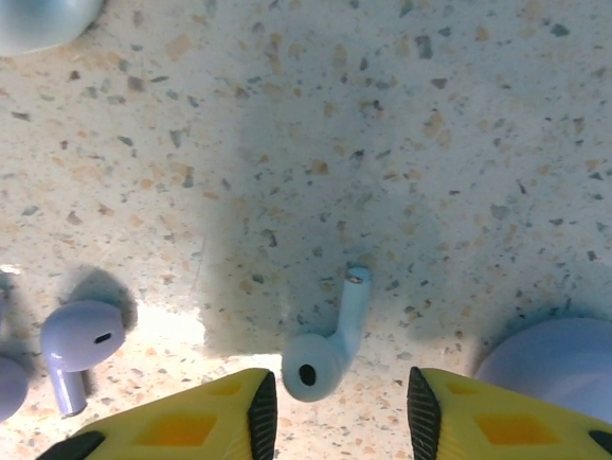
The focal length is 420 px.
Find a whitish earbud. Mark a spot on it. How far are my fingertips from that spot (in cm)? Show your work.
Where the fingertips would meet: at (342, 388), depth: about 9.3 cm
Whitish earbud: at (317, 361), depth: about 9.4 cm
Ahead = object depth - fingertip depth = 9.4 - 9.3 = 0.1 cm
Right of the fingertips: about -0.6 cm
Down from the fingertips: about -0.6 cm
Straight-line distance = sqrt(ahead^2 + right^2 + down^2) = sqrt(0.1^2 + (-0.6)^2 + (-0.6)^2) = 0.9 cm
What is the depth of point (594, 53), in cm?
8.6
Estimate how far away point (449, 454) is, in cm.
6.2
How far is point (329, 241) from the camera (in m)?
0.096
